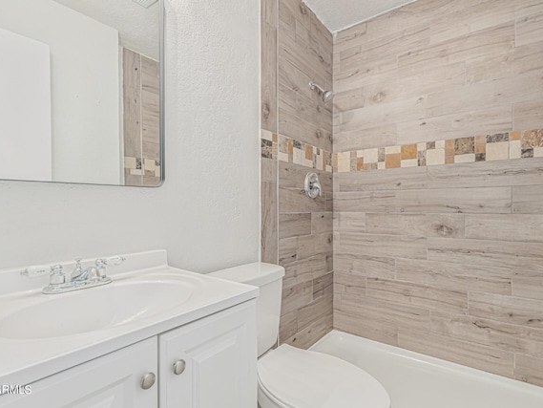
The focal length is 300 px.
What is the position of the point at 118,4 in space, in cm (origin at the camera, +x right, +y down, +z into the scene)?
(-52, -68, 102)

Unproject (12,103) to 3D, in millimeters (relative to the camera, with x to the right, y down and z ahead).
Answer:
(-684, -265, 789)

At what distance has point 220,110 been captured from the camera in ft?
4.44

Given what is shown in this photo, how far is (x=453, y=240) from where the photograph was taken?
1.79m

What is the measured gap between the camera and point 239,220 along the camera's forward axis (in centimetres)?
146

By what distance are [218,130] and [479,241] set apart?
1.57m

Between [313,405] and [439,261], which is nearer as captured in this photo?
[313,405]

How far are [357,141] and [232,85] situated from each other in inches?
42.7

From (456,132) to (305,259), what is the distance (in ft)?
3.88

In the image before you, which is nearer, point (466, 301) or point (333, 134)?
point (466, 301)

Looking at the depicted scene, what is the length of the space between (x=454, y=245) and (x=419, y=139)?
677 mm

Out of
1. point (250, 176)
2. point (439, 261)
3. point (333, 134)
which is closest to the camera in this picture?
point (250, 176)

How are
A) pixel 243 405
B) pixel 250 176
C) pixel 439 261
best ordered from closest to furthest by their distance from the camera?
1. pixel 243 405
2. pixel 250 176
3. pixel 439 261

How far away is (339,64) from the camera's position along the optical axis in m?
2.23

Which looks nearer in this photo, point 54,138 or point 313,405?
point 54,138

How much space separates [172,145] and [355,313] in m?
1.72

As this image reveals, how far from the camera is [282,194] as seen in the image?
1.72 m

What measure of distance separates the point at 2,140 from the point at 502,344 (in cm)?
235

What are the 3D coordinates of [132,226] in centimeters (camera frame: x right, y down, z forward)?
(-48, 8, 102)

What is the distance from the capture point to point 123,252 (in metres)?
1.00

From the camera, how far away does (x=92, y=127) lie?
95 cm

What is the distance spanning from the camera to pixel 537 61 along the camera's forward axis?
159cm

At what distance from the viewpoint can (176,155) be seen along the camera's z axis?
3.82ft
